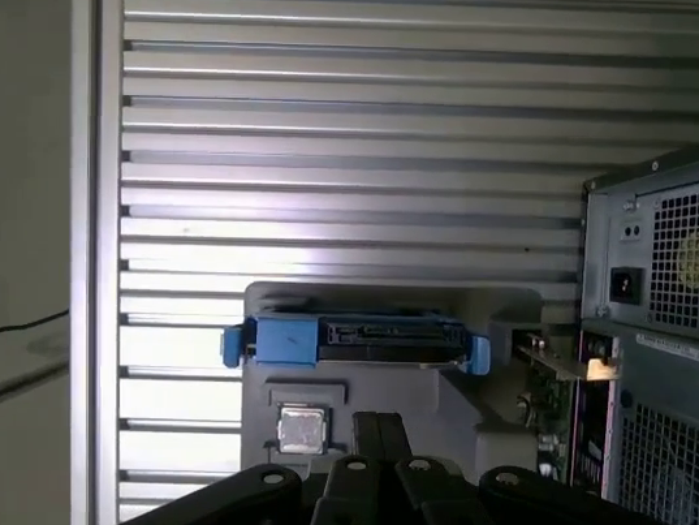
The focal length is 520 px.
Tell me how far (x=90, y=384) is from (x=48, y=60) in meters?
1.074

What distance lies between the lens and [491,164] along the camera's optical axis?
0.381 metres

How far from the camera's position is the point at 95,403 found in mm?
377

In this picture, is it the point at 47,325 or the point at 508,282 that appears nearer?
the point at 508,282

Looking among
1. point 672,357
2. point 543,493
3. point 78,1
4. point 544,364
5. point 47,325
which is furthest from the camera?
point 47,325

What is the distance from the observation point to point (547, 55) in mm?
382

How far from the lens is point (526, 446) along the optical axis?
0.776 ft

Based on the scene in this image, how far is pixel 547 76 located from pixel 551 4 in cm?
5.1

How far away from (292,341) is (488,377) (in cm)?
20.6

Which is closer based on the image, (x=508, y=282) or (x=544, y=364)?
(x=544, y=364)

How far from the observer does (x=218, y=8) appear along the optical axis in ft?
1.233

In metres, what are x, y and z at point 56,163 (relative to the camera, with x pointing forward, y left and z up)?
(1.166, 0.668, 0.225)

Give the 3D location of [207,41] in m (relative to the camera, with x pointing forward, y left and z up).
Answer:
(0.376, 0.102, 0.159)

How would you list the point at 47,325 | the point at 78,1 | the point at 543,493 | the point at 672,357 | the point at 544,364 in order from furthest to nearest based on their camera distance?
the point at 47,325 → the point at 78,1 → the point at 544,364 → the point at 672,357 → the point at 543,493

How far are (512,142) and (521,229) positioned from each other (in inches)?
2.52

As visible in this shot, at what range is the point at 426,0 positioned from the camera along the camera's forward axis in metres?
0.379

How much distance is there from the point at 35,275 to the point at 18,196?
0.185 m

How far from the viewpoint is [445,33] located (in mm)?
380

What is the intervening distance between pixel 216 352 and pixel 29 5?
118.7cm

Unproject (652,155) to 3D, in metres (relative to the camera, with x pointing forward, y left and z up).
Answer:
(0.384, -0.224, 0.078)

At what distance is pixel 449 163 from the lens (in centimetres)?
38.1

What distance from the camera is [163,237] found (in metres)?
0.376

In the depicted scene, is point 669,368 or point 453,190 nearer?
point 669,368
